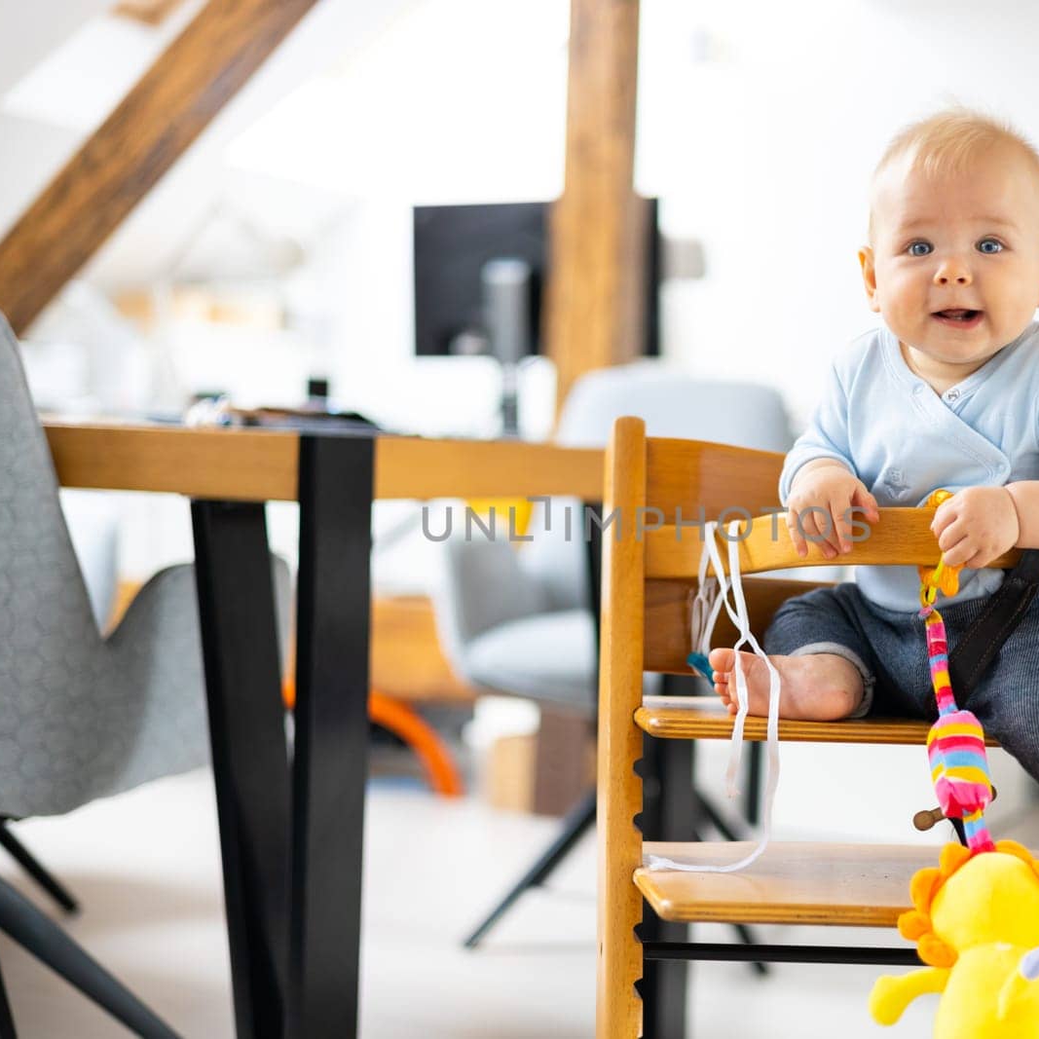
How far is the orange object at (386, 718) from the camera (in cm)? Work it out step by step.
Opposite edges: (283, 682), (464, 787)
True size ≈ 41.5 cm
Size in pixels = √((464 - 283)² + (787 - 682)²) = 209 px
Focal length ≈ 1400 px
Depth = focal length · true size / size in pixels = 1400 · 41.5 / 209 = 278.0 cm
